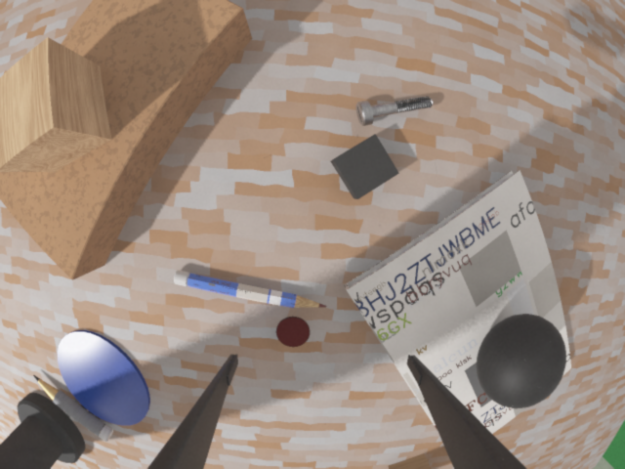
Question: Is the book at (463, 292) out past 0.11 m from the camera?
[A] Yes [B] No
Answer: A

Question: Is the box at (144, 117) out past 0.2 m from the camera?
[A] Yes [B] No
Answer: B

Question: Is the bolt at (391, 107) out past 0.4 m from the camera?
[A] Yes [B] No
Answer: B

Question: Is point (565, 302) out past 0.1 m from the camera?
[A] Yes [B] No
Answer: A

